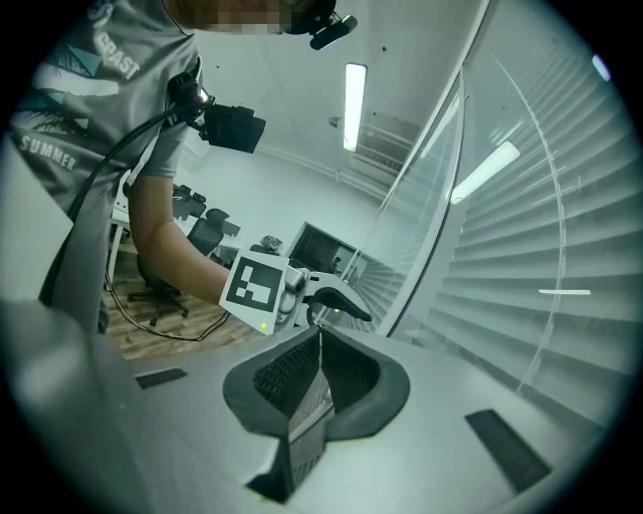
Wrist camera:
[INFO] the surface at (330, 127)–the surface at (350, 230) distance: 217.3 cm
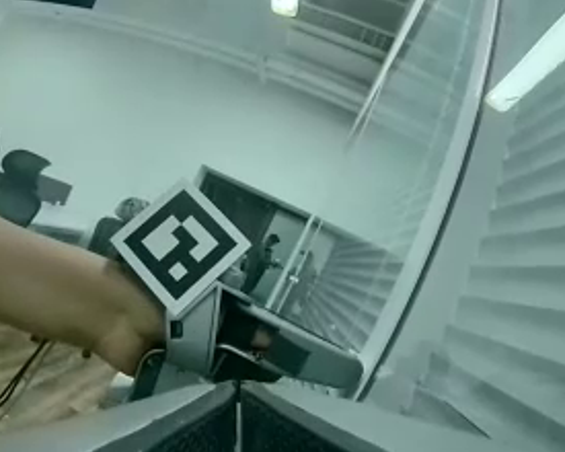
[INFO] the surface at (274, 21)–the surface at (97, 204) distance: 281.3 cm
